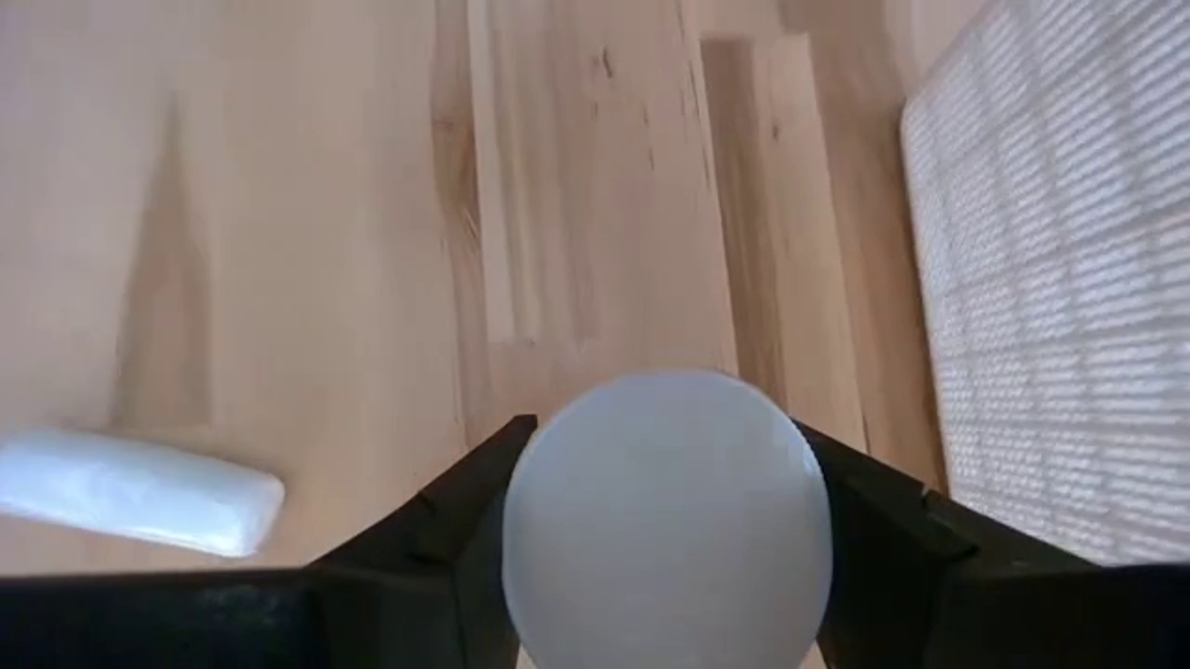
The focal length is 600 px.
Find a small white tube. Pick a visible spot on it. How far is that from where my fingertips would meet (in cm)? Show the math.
Where the fingertips would meet: pixel (664, 437), depth: about 10.9 cm
Small white tube: pixel (101, 484), depth: about 17.5 cm
Ahead = object depth - fingertip depth = 17.5 - 10.9 = 6.6 cm
Right of the fingertips: about -15.9 cm
Down from the fingertips: about 2.6 cm
Straight-line distance = sqrt(ahead^2 + right^2 + down^2) = sqrt(6.6^2 + (-15.9)^2 + 2.6^2) = 17.4 cm
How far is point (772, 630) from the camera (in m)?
0.077
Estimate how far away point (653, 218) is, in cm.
22.1
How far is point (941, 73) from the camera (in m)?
0.200
